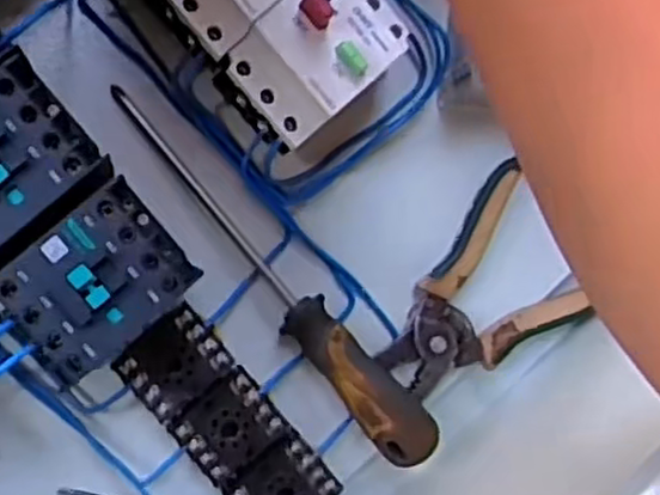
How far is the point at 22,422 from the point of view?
0.43 m

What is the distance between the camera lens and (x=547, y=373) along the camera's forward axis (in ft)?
1.58

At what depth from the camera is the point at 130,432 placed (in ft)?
1.46

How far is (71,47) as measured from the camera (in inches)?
17.19

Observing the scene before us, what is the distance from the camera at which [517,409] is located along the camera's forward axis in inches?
18.94

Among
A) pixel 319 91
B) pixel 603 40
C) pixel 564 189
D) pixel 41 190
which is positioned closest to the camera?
pixel 603 40

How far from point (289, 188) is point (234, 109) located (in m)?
0.05

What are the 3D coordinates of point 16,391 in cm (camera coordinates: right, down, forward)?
(-16.3, 7.5, 42.7)

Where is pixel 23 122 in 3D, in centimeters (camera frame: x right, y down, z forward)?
(-12.6, -5.2, 34.5)

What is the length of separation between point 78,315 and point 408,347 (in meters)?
0.20

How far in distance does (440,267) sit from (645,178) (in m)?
0.23

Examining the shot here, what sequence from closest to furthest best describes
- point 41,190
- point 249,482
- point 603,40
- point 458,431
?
point 603,40, point 41,190, point 249,482, point 458,431

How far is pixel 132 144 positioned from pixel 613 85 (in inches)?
10.74

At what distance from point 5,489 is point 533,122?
32.8 centimetres

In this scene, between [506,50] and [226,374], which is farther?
[226,374]

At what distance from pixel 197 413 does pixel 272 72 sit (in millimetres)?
175

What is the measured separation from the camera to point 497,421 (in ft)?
1.58

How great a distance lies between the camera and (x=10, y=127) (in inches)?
13.48

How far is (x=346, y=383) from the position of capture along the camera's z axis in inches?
17.39

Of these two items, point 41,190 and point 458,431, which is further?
point 458,431

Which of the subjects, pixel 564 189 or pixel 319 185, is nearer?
pixel 564 189

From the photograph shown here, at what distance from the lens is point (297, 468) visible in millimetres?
449

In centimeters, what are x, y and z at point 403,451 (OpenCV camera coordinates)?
(3.8, 10.5, 43.8)
